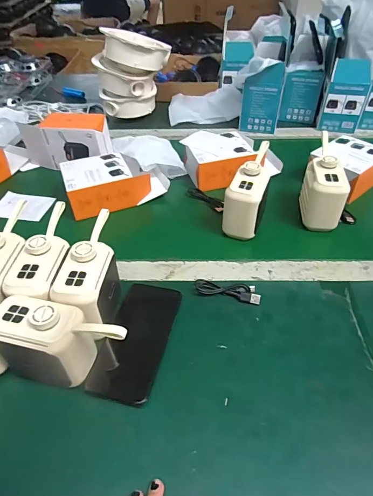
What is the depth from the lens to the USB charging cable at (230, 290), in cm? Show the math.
Edges: (194, 284), (261, 297)
Actual size across the line of sight: about 9.2 cm
Size in the image = sqrt((261 - 194)^2 + (297 - 284)^2) = 68 px
Focal length: about 340 px
Distance from the camera = focal length * actual size / size in the image = 340 * 9.2 / 68 = 46.0 cm
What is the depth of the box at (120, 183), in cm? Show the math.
Edges: (68, 202), (165, 176)
Actual size across the line of sight: about 18.2 cm
Size in the image = sqrt((165 - 68)^2 + (202 - 176)^2) = 100 px
Distance from the camera = focal length * actual size / size in the image = 340 * 18.2 / 100 = 61.9 cm
